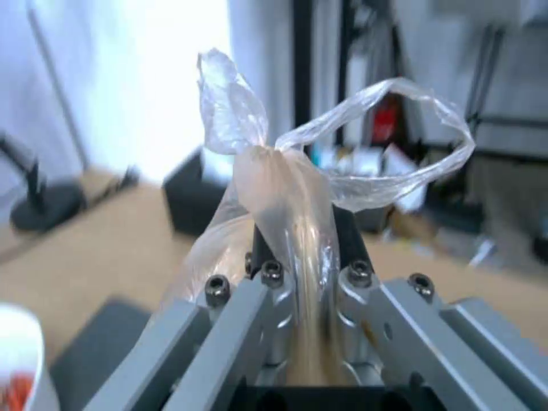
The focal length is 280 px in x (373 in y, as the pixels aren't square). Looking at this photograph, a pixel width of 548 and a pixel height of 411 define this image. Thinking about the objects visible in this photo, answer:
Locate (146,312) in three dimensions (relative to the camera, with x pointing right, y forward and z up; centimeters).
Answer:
(-21.6, 47.1, -13.5)

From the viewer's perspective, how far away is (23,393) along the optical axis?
1.171 ft

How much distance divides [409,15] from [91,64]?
7.884 feet

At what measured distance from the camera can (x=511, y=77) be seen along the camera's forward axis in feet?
6.861

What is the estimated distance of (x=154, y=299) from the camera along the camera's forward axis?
1.607 ft

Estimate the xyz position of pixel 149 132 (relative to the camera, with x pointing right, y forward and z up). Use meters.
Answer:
(-0.291, 0.644, 0.131)

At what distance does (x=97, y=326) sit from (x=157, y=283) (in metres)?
0.104

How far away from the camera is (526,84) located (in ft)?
6.803

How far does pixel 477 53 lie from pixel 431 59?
31.9 centimetres

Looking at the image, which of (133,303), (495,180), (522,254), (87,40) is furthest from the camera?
(495,180)

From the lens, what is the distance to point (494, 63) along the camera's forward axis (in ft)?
6.869

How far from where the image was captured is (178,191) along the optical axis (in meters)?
0.545

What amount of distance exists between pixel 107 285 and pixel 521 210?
2543mm

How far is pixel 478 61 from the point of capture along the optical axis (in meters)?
2.156

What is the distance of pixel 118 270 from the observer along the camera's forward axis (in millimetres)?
545

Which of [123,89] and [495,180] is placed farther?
[495,180]

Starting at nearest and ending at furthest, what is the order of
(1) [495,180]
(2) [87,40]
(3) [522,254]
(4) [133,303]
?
(4) [133,303], (2) [87,40], (3) [522,254], (1) [495,180]

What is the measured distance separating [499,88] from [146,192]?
263.0 cm

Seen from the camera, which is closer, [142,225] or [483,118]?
[142,225]

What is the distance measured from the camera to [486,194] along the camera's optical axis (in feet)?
6.886

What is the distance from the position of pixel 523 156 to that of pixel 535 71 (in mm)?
514

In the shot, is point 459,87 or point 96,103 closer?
point 96,103

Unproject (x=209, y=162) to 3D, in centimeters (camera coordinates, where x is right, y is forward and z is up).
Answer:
(-14.0, 59.8, 7.1)
